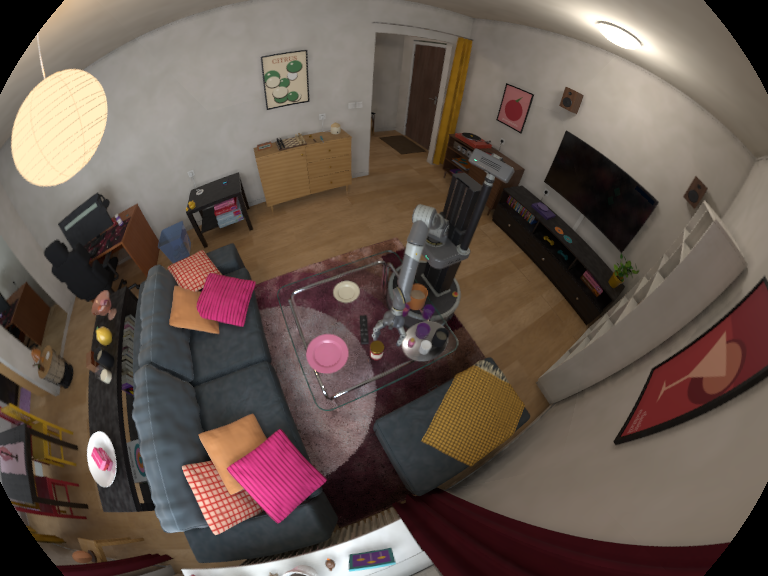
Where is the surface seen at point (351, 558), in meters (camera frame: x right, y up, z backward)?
(-0.123, -1.023, -0.590)

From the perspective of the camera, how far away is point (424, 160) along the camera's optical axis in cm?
404.4

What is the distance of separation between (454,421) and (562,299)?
2074 mm

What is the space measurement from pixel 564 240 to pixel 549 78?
1875 millimetres

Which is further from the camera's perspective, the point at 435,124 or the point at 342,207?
the point at 435,124

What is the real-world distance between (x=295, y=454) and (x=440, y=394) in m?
0.871

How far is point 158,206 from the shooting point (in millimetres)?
2243

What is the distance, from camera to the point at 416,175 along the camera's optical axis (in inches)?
144.88

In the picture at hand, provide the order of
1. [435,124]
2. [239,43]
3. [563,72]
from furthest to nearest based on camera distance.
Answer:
[435,124], [563,72], [239,43]

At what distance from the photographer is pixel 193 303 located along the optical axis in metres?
1.428

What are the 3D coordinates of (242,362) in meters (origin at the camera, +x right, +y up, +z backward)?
(-0.887, -0.467, -1.415)

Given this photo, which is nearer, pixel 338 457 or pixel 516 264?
pixel 338 457

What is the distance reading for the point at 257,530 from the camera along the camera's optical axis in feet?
2.538

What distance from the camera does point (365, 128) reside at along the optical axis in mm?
2975

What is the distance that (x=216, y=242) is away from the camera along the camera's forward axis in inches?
102.79

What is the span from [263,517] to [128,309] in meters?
1.856

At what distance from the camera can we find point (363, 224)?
2889 mm

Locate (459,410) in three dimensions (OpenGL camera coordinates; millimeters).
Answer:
(435, -706, -1338)

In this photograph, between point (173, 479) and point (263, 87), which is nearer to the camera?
point (173, 479)

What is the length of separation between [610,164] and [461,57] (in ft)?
7.985

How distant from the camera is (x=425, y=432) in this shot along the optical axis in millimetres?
1263

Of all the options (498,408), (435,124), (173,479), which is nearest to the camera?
(173,479)

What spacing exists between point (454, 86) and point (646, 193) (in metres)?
2.819
